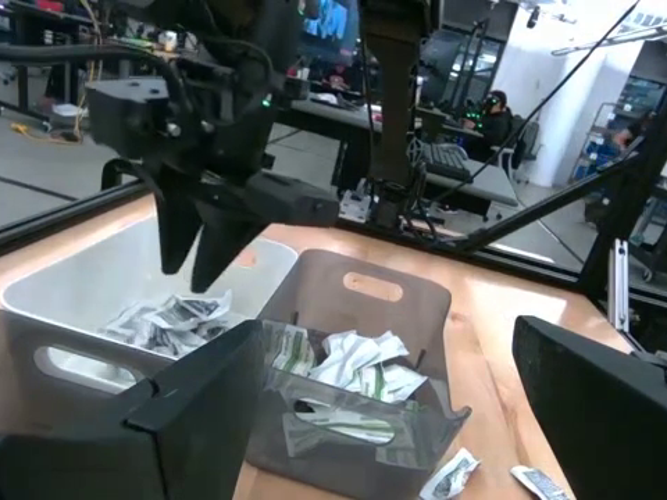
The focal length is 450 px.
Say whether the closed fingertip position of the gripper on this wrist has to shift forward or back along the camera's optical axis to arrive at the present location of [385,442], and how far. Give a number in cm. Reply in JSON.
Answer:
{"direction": "forward", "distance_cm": 15.4}

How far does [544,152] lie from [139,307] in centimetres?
459.8

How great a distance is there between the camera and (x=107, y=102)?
0.22 m

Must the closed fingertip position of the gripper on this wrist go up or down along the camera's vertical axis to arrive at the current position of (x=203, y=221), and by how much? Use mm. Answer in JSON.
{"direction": "up", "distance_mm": 37}

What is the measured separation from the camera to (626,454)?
0.221 ft

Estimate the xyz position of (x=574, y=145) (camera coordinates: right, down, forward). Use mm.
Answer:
(2303, -1000, 4223)

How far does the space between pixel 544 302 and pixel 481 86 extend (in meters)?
3.85

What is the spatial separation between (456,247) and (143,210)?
1.648 feet

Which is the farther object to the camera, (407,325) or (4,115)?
(4,115)

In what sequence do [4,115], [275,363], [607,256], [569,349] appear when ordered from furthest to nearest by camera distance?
[4,115]
[607,256]
[275,363]
[569,349]

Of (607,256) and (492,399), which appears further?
(607,256)

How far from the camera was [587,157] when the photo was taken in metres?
4.19

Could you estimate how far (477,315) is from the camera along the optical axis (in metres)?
0.58

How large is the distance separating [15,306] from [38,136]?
13.277ft

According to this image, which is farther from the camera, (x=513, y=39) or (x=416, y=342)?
(x=513, y=39)

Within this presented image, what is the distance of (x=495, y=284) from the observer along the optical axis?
709 mm

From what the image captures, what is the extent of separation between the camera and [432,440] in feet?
0.86

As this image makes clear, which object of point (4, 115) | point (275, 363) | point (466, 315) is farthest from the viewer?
point (4, 115)

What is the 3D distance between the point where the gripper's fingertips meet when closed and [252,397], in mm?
35

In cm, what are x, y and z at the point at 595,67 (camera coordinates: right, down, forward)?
(238.7, -166.3, 402.0)

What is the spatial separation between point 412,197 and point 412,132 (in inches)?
4.84

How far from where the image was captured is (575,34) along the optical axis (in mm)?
4026

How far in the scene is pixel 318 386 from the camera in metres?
0.26

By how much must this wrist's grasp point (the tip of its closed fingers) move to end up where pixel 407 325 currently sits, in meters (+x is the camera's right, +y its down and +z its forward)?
(0.058, 0.052, 0.319)

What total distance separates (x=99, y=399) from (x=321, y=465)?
0.438 ft

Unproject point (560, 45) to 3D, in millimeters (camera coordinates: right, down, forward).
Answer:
(2092, -1885, 4073)

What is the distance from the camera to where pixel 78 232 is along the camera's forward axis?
1.714 ft
